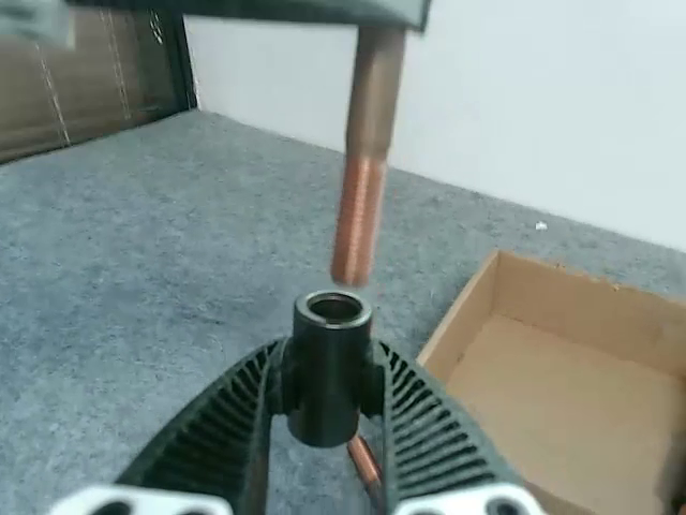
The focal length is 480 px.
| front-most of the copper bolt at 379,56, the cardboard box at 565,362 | The copper bolt. |
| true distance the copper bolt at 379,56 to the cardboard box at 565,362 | 26 cm. |
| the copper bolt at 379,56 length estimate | 5 cm. |
